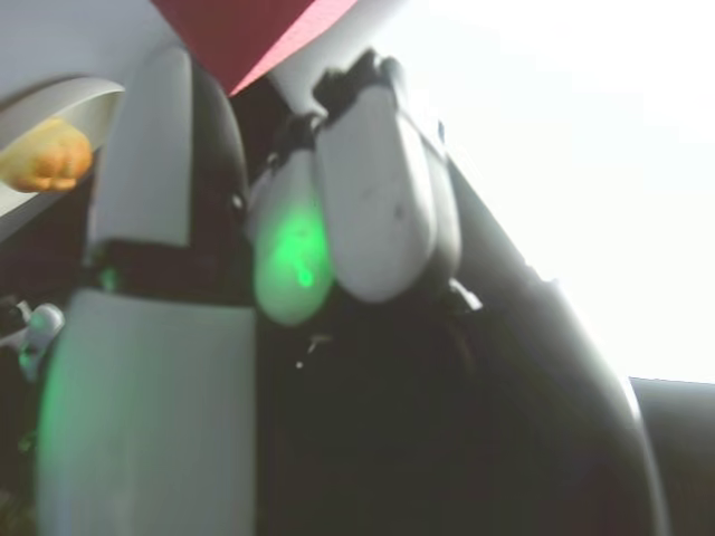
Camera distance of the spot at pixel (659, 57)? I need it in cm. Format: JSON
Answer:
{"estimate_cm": 37.5}
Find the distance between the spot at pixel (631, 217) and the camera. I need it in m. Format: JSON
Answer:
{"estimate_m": 0.493}
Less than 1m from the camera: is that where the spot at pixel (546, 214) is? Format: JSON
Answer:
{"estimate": true}
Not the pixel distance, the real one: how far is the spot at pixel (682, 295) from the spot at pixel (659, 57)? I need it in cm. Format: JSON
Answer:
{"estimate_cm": 32.9}
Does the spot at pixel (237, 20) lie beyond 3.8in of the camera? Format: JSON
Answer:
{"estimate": true}
